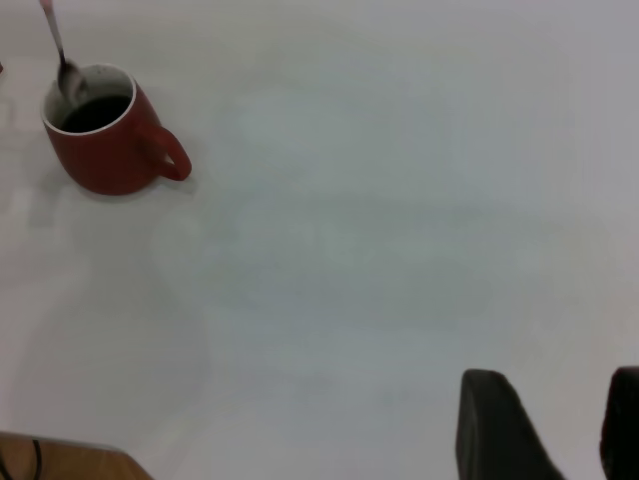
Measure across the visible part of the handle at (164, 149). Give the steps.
Real size ≈ 5.9 cm
Edge pixels: (151, 124), (181, 180)
Size in pixels = √((181 − 151)² + (180 − 124)²) = 64 px
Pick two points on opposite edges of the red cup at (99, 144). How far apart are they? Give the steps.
Real size ≈ 9.8 cm
Edge pixels: (65, 169), (152, 107)
Size in pixels = √((152 − 65)² + (169 − 107)²) = 107 px
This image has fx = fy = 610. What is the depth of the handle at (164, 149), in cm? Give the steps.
Depth = focal length × real size ÷ size in pixels = 610 × 5.9 ÷ 64 = 56.2 cm
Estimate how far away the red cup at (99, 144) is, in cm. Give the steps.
Depth = focal length × real size ÷ size in pixels = 610 × 9.8 ÷ 107 = 55.9 cm
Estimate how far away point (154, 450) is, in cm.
46.5
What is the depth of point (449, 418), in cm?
47.2
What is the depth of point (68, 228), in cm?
56.7
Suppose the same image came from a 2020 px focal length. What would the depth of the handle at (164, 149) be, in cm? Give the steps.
Depth = focal length × real size ÷ size in pixels = 2020 × 5.9 ÷ 64 = 186.2 cm
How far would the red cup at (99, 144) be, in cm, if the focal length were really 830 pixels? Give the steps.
Depth = focal length × real size ÷ size in pixels = 830 × 9.8 ÷ 107 = 76.0 cm
